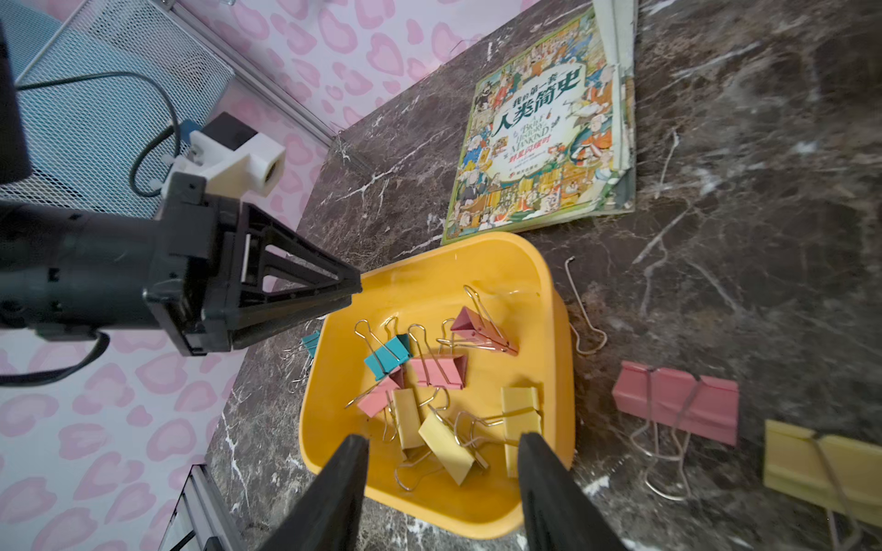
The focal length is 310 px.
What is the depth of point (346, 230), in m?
0.53
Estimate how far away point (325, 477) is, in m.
0.07
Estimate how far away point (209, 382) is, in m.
0.62
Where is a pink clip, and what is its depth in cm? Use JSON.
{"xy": [675, 402], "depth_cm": 15.5}
